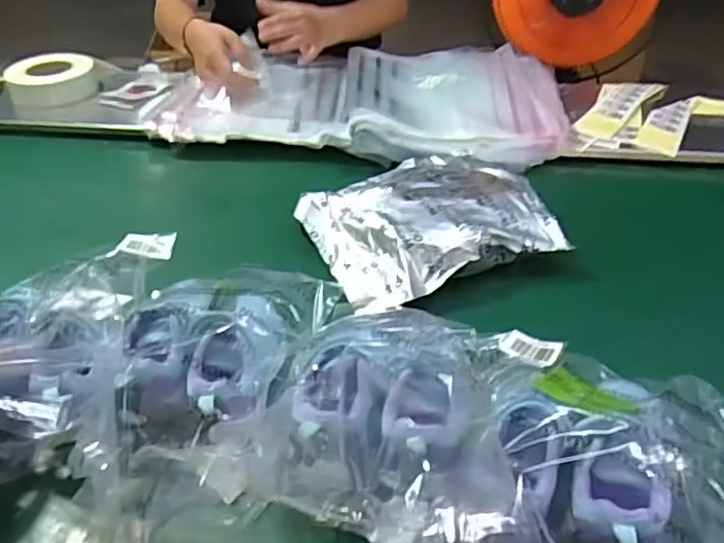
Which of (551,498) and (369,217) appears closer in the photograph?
(551,498)

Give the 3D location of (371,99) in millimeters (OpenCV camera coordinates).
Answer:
(13, -247, 924)

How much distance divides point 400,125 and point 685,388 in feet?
1.652

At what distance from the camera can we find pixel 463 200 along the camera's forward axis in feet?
2.360

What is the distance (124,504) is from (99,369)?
0.376ft

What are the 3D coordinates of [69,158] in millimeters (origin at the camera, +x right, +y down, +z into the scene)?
(-435, -167, 935)

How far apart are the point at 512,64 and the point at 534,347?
62.3 centimetres

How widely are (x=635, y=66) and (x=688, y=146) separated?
1.491 metres

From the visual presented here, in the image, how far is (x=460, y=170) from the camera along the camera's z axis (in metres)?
0.802

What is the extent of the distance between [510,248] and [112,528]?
464 millimetres

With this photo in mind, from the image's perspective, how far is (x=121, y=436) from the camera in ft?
1.570

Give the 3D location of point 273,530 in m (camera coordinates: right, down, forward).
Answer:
(-0.065, 0.188, 0.466)

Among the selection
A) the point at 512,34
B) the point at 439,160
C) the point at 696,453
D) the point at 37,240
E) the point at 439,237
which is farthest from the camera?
the point at 512,34

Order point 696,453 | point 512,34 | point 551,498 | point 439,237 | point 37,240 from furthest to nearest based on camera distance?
point 512,34 > point 37,240 > point 439,237 > point 696,453 > point 551,498

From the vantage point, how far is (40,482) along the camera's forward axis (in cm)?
50.3

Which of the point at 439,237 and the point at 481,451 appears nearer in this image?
the point at 481,451

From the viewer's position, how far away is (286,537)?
0.463 m

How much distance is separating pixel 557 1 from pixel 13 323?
975 millimetres

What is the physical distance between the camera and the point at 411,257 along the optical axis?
26.02 inches

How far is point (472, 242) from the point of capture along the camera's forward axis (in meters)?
0.674

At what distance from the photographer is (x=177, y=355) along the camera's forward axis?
533 millimetres

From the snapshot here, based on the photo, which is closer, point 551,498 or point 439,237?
point 551,498

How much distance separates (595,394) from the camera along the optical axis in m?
0.517
